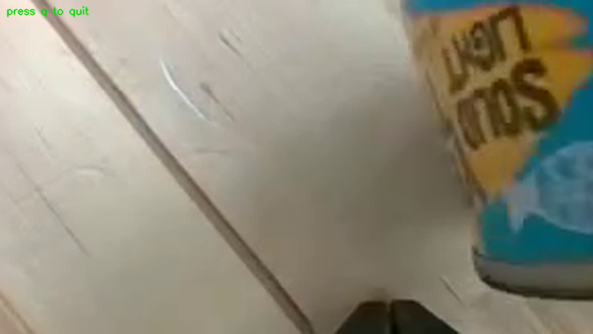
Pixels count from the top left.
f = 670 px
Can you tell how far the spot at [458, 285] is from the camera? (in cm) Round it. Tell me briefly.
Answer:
The estimated depth of the spot at [458, 285] from the camera is 11 centimeters.
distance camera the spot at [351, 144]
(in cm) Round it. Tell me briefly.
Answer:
Looking through the camera, the spot at [351, 144] is about 11 centimeters away.
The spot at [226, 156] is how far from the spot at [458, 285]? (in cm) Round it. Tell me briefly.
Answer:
The distance from the spot at [458, 285] to the spot at [226, 156] is 4 centimeters.
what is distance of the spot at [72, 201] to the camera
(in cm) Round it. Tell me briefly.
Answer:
The camera is separated from the spot at [72, 201] by 11 centimeters.
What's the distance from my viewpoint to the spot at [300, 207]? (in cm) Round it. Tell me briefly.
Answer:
The depth of the spot at [300, 207] is 11 centimeters.
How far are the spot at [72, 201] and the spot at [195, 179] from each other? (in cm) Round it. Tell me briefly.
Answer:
The 3D distance between the spot at [72, 201] and the spot at [195, 179] comes to 2 centimeters.
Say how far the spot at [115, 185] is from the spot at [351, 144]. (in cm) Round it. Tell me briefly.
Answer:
distance from the spot at [115, 185] to the spot at [351, 144] is roughly 4 centimeters
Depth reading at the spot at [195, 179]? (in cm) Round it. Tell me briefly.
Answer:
The range from the camera to the spot at [195, 179] is 11 centimeters.
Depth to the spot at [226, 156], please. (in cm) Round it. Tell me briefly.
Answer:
The z-distance from the camera to the spot at [226, 156] is 11 centimeters.
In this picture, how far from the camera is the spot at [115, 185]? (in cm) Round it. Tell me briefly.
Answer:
Seen from the camera, the spot at [115, 185] lies at a depth of 11 centimeters.
